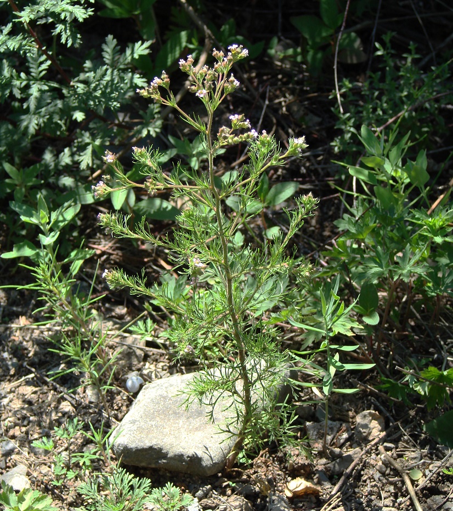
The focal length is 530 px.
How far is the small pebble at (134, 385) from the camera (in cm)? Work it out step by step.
Opposite edges: (125, 384), (144, 384)
Actual size ≈ 9.5 cm
Apparent size = 144 − 125 = 19 px
Depth = focal length × actual size / apparent size = 530 × 9.5 / 19 = 265.0 cm
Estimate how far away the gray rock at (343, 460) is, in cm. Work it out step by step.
Opposite edges: (326, 472), (361, 451)
Actual size ≈ 18.1 cm
Apparent size = √((361 − 326)² + (472 − 451)²) = 41 px
Depth = focal length × actual size / apparent size = 530 × 18.1 / 41 = 234.0 cm
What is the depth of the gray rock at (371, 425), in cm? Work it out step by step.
Opposite edges: (369, 410), (369, 441)
Actual size ≈ 14.3 cm
Apparent size = 441 − 410 = 31 px
Depth = focal length × actual size / apparent size = 530 × 14.3 / 31 = 244.5 cm
